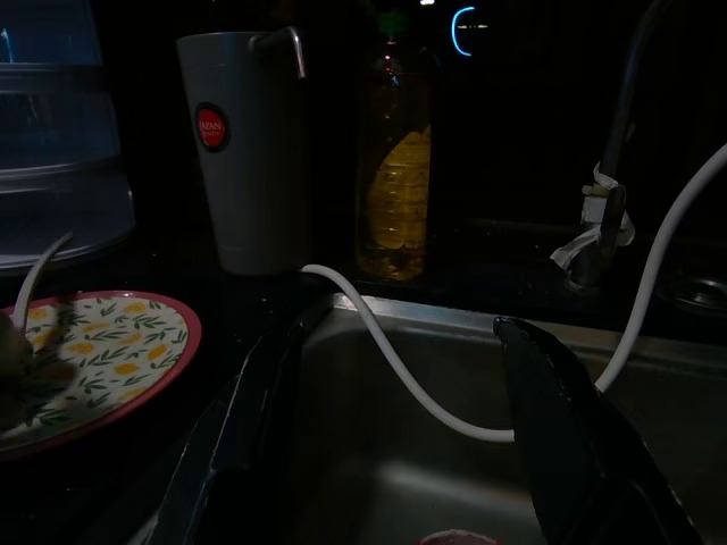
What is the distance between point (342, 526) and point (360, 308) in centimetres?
21.7

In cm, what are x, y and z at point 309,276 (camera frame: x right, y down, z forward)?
(-5.9, 1.3, 50.9)

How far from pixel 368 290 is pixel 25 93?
0.416 meters

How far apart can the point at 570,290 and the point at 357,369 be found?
0.759 feet

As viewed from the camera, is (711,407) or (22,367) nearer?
(22,367)

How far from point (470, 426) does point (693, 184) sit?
0.273 m

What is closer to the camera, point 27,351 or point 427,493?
point 27,351

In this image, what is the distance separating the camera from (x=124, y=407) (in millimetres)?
278

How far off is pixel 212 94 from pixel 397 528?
1.516ft

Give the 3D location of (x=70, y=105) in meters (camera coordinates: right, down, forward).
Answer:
(-0.334, -0.183, 0.524)

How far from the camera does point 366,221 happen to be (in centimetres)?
51.3

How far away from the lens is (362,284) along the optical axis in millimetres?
504

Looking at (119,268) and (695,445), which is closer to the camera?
(695,445)

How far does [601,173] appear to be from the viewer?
42.0 centimetres

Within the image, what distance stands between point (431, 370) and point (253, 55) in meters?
0.346

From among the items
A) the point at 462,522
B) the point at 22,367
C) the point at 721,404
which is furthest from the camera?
the point at 462,522

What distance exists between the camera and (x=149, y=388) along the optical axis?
29.7 cm

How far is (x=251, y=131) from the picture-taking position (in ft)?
1.442

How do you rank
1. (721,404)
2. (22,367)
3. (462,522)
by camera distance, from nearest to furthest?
(22,367) < (721,404) < (462,522)

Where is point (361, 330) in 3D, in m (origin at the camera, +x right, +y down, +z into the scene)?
(-0.001, 0.067, 0.465)

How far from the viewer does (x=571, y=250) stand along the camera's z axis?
416 mm

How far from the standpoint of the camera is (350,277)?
511 mm

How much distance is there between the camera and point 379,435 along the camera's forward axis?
48.7cm
